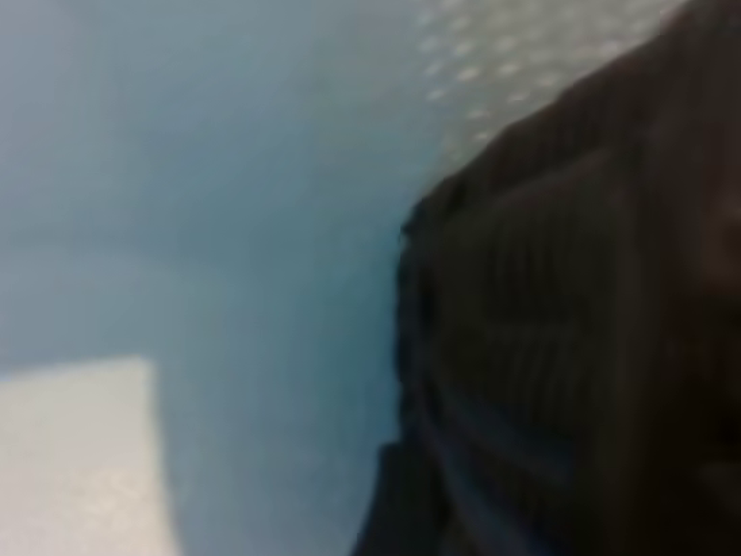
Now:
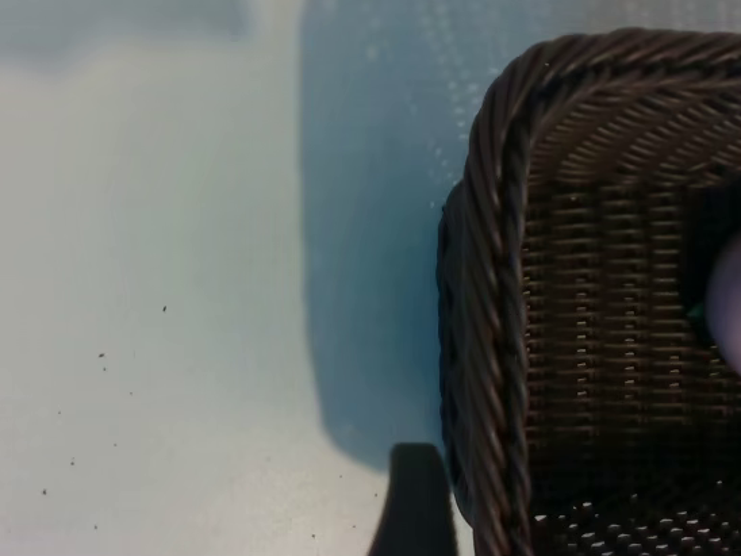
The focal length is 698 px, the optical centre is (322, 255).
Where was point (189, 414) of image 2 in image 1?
out of view
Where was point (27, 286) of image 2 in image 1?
out of view
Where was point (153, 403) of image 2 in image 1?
out of view
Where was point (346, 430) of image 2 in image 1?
out of view
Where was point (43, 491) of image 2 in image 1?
out of view
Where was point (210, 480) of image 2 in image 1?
out of view
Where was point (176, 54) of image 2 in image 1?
out of view
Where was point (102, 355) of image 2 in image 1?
out of view
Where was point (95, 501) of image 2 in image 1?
out of view
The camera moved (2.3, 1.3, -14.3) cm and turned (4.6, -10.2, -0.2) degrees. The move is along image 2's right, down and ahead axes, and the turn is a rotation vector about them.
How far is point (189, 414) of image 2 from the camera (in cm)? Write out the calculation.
In image 1: out of view, so can't triangulate
Depth by eye ≈ 23.1 cm
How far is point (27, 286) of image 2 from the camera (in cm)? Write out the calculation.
In image 1: out of view, so can't triangulate
Depth by eye ≈ 21.4 cm
